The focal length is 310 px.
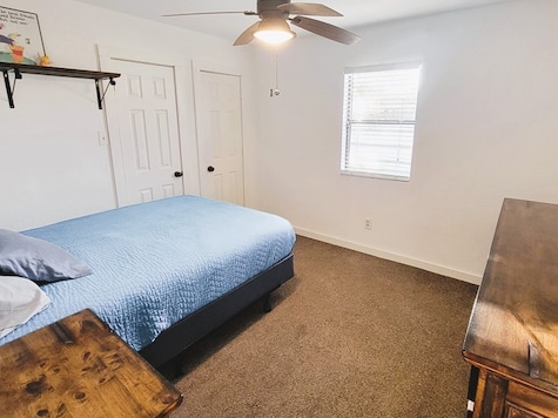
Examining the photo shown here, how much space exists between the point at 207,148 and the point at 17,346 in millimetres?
2789

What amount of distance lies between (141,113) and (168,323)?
7.00 ft

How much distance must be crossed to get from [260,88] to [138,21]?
1.49 metres

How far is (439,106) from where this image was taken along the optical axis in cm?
264

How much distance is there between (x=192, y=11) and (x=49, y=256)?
2.18 m

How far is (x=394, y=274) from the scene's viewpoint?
302 centimetres

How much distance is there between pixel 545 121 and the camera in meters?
2.21

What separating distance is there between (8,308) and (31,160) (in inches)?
65.2

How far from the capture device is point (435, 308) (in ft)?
8.15

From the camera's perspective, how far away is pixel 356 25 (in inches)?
113

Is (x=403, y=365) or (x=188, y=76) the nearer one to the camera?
(x=403, y=365)

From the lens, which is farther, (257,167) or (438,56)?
(257,167)

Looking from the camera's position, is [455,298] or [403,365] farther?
[455,298]

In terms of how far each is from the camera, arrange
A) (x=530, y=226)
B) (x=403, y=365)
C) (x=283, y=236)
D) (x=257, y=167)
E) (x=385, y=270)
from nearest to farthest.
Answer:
(x=530, y=226)
(x=403, y=365)
(x=283, y=236)
(x=385, y=270)
(x=257, y=167)

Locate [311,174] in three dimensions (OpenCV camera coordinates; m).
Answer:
(0.41, -0.43, 3.73)

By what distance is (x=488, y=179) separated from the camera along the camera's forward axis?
2545 mm

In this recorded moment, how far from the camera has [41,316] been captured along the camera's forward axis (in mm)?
1358

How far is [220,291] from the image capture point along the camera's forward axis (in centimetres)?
198

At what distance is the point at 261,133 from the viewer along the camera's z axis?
405 centimetres

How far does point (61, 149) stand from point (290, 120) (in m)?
2.26

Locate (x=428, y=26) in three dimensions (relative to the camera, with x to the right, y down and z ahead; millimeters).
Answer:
(1298, -1584, 2546)

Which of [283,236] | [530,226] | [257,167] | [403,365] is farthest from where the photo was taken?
[257,167]

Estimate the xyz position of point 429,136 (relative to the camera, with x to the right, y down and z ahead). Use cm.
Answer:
(140, -67, 277)
